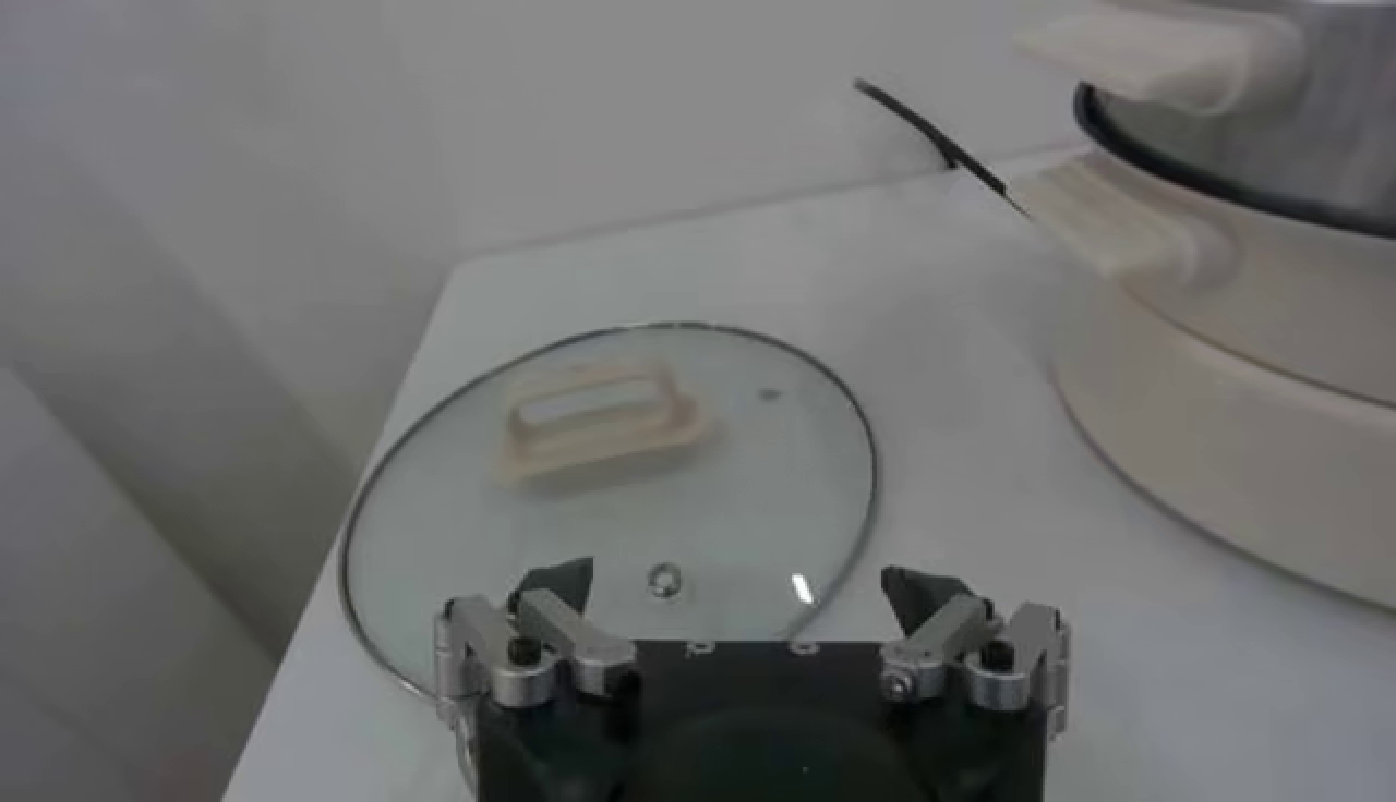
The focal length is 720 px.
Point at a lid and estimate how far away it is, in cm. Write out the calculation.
Position in the image: (662, 450)
Opposite edges: (345, 539), (875, 455)
Apparent size = sqrt((875 - 345)**2 + (539 - 455)**2) = 537 px
Real size ~ 27.8 cm
Depth = focal length * real size / apparent size = 720 * 27.8 / 537 = 37.3 cm
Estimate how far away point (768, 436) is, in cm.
39.1
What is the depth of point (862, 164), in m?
0.633
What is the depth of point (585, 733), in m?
0.135
